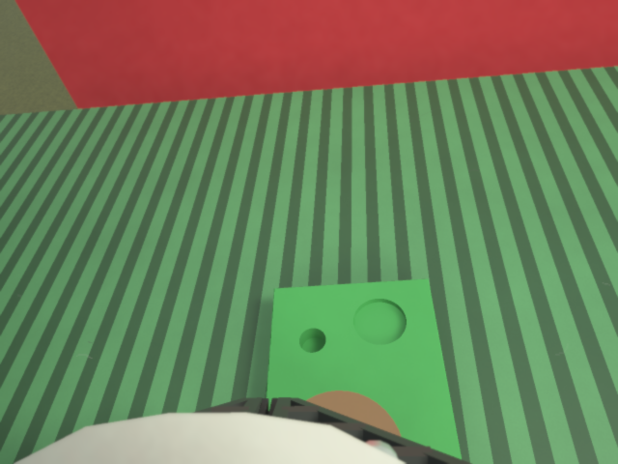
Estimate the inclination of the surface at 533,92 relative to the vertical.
90°
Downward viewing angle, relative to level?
48°
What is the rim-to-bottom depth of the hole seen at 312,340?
1 cm
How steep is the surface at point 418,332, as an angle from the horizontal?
0°
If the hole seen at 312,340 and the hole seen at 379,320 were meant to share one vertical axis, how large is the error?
3 cm
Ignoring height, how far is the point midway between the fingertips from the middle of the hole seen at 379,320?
8 cm
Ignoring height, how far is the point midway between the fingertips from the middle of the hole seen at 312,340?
6 cm
